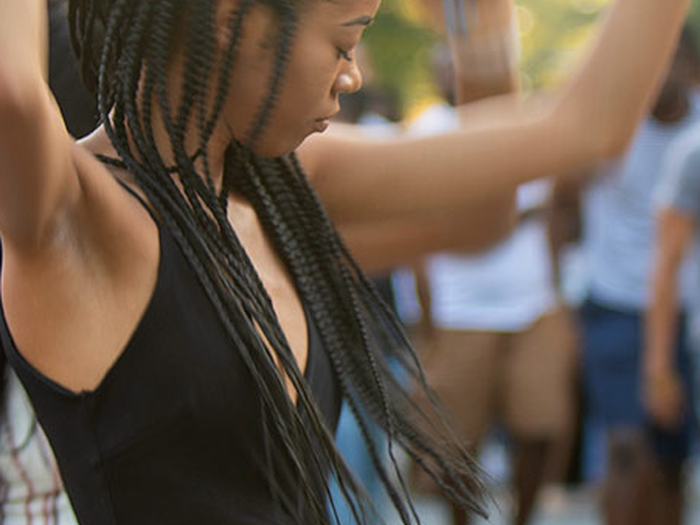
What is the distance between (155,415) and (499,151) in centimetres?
50

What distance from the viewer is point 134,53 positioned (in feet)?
7.88

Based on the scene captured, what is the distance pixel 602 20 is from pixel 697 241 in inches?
229

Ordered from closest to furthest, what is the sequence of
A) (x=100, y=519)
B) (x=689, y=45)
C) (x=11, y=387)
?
(x=100, y=519), (x=11, y=387), (x=689, y=45)

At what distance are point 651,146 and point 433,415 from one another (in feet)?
21.5

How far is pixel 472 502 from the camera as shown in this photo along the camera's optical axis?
2572 millimetres

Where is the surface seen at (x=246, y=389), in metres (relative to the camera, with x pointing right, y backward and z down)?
(-0.11, -2.32, 0.13)

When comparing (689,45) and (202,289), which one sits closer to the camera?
(202,289)

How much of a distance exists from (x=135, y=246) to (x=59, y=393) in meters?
0.17

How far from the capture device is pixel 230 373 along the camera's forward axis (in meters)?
2.30

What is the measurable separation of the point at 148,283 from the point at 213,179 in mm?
222

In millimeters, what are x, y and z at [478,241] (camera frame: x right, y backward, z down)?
(178, -2997, -29)

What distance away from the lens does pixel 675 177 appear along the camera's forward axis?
7.82 m

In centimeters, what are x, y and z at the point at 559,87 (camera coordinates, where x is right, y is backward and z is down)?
(23, -234, -19)

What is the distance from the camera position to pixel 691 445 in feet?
28.1

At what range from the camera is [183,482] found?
228 cm

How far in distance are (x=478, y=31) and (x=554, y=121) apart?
28 centimetres

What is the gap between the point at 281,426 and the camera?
232cm

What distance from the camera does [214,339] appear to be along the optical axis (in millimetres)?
2301

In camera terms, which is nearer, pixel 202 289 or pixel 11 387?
pixel 202 289

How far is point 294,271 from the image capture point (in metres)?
2.57

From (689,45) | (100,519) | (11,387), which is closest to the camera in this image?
(100,519)
